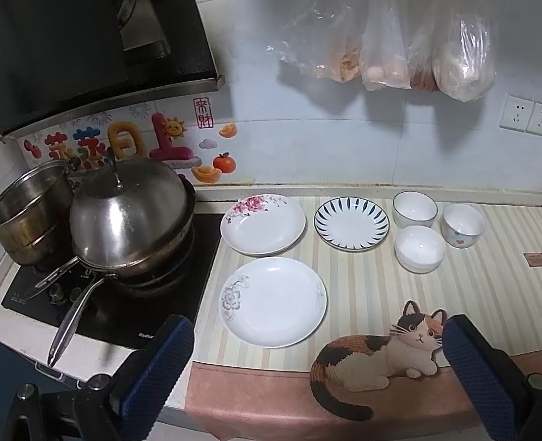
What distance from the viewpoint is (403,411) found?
16.11 inches

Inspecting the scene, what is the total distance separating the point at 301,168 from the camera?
77.5 cm

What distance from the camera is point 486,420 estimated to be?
0.06 metres

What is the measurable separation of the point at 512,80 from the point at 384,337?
667mm

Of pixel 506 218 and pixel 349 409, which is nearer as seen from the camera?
pixel 349 409

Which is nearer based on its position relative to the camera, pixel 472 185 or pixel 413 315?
pixel 413 315

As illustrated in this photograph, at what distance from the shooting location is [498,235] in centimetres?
65.0

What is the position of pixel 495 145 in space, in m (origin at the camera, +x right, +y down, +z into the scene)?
(0.581, -0.207, 0.624)

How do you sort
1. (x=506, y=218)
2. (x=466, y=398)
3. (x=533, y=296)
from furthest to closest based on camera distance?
(x=506, y=218)
(x=533, y=296)
(x=466, y=398)

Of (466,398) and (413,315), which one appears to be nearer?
(466,398)

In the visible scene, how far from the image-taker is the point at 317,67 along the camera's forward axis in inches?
20.27

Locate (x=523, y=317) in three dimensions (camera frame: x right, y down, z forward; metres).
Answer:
(0.551, 0.218, 0.477)

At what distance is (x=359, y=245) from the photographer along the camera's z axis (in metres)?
0.69

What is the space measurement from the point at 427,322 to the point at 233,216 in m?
0.53

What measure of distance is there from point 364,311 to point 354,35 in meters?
0.53

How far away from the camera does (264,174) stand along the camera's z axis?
2.627ft

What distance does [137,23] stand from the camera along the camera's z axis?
1.471ft

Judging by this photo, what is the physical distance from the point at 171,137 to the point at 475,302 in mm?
838

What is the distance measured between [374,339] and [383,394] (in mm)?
111

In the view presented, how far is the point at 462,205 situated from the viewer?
2.179 feet

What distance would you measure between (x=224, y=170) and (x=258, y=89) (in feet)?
0.81

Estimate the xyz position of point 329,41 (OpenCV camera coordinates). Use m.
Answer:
(0.093, -0.325, 0.474)

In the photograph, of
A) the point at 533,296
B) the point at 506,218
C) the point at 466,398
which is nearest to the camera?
the point at 466,398
